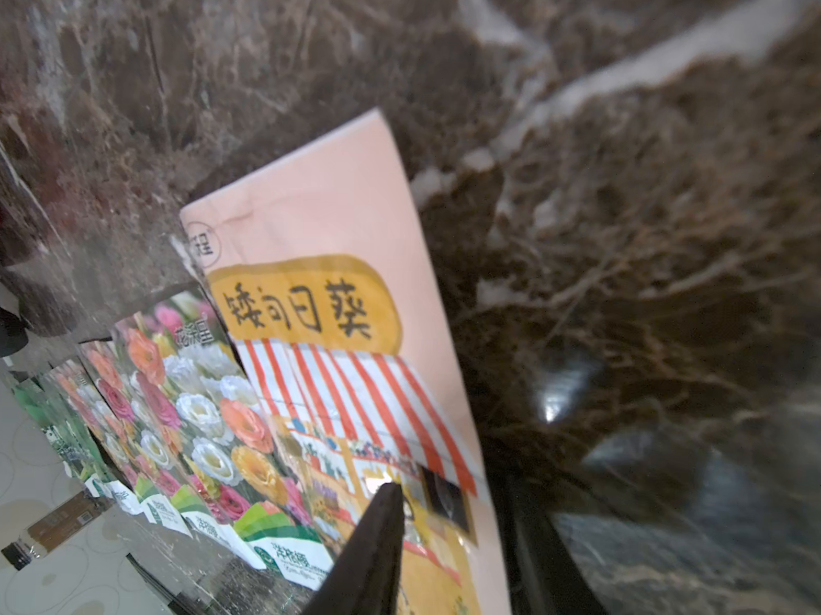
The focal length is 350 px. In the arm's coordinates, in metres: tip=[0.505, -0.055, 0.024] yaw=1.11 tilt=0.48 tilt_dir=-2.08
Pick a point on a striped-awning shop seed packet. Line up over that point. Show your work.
Striped-awning shop seed packet: pixel (305, 239)
Spot straight below the gripper: (460, 489)
Error right in the picture: about -0.045 m
Error up in the picture: about 0.060 m
Picture right, in the arm's axes = (cos(yaw), sin(yaw)) = (cos(1.11), sin(1.11)) = (0.445, 0.896)
Picture up, in the arm's axes = (-sin(yaw), cos(yaw)) = (-0.896, 0.445)
Move = error right * picture right + error up * picture up = -0.045 * (0.445, 0.896) + 0.060 * (-0.896, 0.445) = (-0.074, -0.014) m
Goal = tip + move = (0.505, -0.055) + (-0.074, -0.014) = (0.431, -0.069) m
Distance to move = sqrt((-0.074)^2 + (-0.014)^2) = 0.075 m
Lined up before moving (within 0.02 m)? 0.075 >= 0.02, so no
